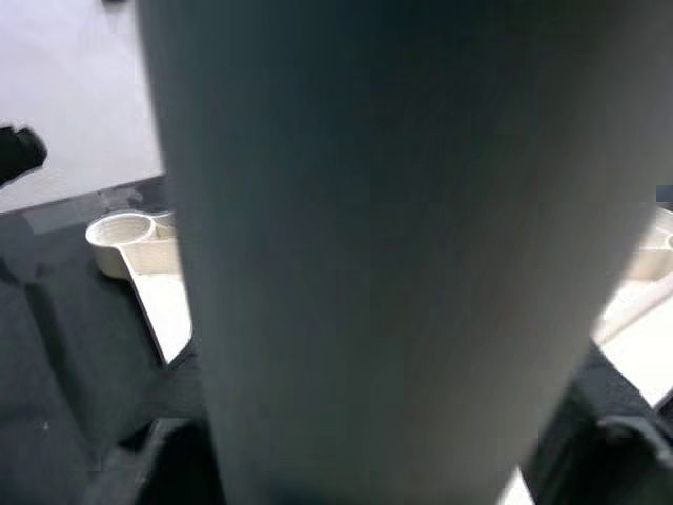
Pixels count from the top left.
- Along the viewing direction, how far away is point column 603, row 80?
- 39 mm
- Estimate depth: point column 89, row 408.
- 267 mm
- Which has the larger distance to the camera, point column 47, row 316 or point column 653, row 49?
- point column 47, row 316
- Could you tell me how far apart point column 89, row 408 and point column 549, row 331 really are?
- 295 mm
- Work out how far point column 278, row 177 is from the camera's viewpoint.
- 44 mm
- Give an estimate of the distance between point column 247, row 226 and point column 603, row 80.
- 38 mm
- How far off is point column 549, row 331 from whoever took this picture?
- 52 mm
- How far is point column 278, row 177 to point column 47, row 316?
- 368 mm
